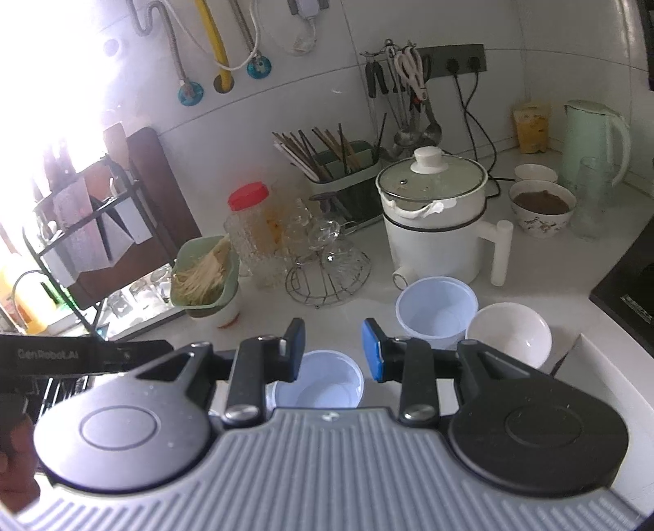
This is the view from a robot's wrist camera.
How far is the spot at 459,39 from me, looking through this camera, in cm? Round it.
around 63cm
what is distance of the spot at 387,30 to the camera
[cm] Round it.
around 58cm
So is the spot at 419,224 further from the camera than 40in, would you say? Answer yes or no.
no
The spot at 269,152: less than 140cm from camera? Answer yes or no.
yes
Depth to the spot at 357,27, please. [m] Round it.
around 0.56m
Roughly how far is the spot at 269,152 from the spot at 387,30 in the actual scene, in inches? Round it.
around 16in
